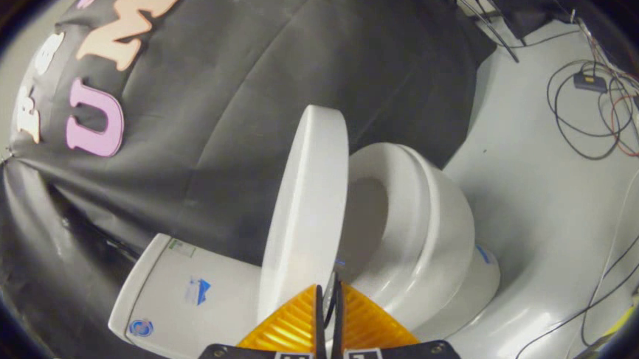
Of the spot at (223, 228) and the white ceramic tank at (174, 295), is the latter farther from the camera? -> nope
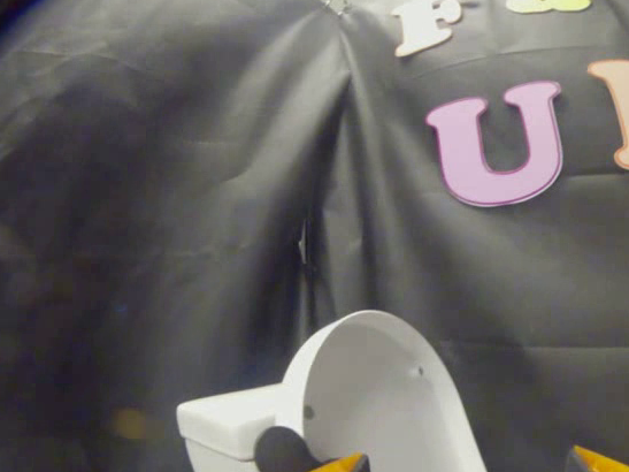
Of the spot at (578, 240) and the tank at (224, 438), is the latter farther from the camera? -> nope
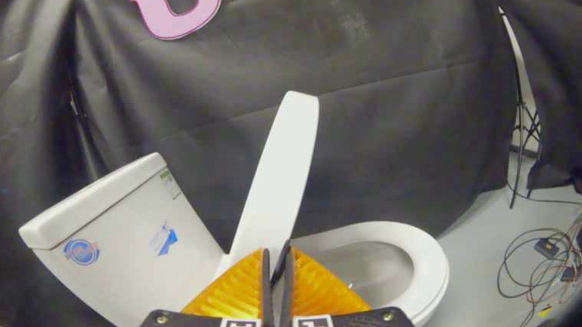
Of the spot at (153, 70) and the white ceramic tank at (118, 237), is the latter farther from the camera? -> nope
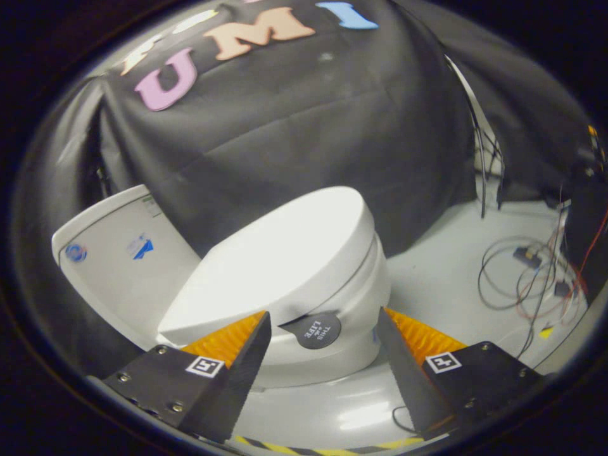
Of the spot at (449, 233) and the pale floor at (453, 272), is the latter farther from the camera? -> nope
